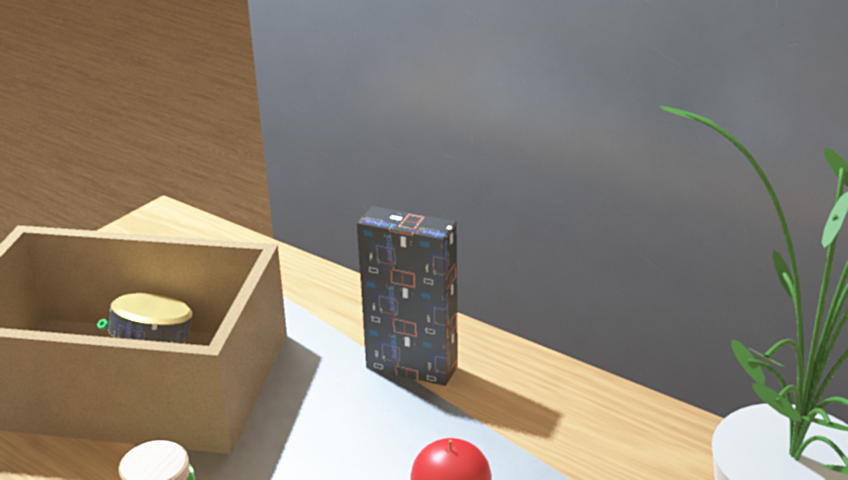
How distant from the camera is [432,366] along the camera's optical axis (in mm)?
1180

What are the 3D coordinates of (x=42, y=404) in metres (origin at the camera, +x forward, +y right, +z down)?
(1.115, -0.376, 0.162)

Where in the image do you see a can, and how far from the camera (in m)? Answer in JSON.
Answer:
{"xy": [150, 319], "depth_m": 1.172}

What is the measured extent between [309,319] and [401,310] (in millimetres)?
179

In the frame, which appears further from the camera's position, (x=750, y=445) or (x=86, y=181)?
(x=86, y=181)

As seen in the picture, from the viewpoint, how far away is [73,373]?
1086 mm

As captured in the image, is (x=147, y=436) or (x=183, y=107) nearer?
(x=147, y=436)

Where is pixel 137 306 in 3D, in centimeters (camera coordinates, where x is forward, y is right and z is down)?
(119.8, -30.4, 7.0)

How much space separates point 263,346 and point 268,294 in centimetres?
5.5

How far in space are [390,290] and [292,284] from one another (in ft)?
0.808

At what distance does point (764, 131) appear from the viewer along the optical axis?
3.950ft

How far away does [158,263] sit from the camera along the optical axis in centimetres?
123.8

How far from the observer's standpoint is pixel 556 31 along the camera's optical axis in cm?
130.9

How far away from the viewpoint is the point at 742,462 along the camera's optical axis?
0.910 m

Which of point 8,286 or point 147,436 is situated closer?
point 147,436

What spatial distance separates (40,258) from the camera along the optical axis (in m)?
1.262

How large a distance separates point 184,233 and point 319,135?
26.7 centimetres

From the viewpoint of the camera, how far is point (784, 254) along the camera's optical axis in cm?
125.3
